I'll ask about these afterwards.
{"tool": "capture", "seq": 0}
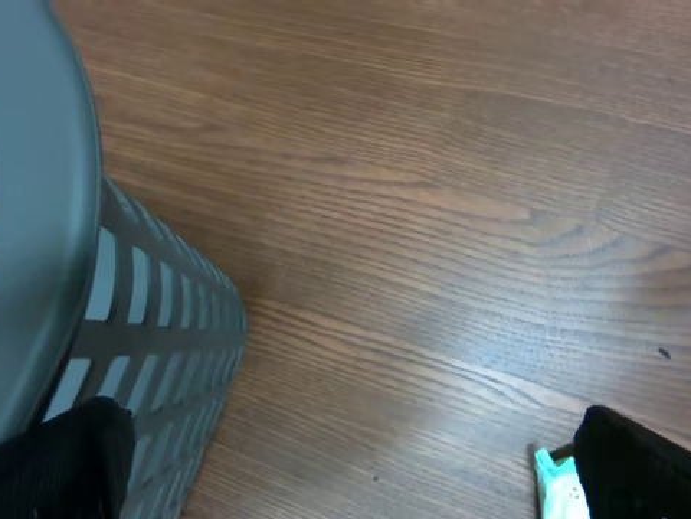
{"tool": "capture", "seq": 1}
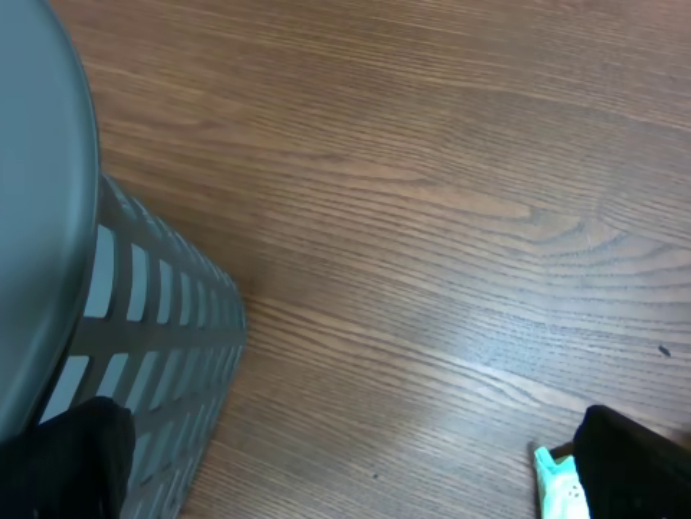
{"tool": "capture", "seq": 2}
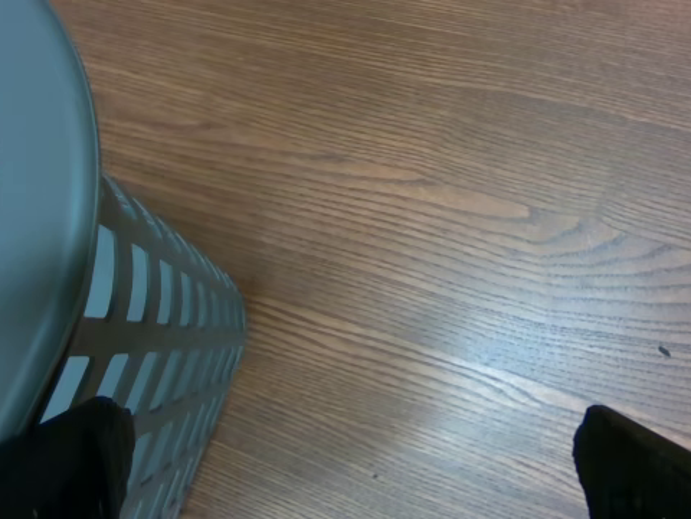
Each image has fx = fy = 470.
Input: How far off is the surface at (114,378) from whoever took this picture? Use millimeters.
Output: 143
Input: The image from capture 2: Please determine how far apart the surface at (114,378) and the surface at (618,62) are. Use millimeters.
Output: 411
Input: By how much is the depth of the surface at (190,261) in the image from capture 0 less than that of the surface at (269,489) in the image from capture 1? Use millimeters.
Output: 130
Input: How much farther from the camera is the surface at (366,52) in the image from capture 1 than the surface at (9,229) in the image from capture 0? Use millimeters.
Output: 308
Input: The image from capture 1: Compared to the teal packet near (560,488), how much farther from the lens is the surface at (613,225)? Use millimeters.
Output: 46
